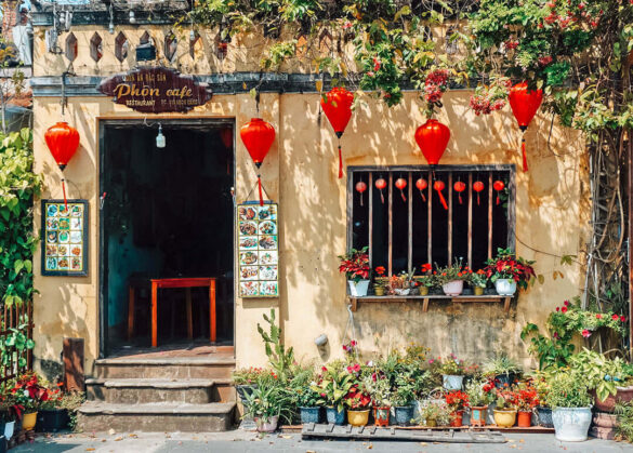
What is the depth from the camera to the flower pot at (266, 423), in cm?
907.8
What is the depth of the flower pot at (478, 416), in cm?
903.1
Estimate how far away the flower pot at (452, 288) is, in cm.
942.2
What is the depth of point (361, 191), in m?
9.578
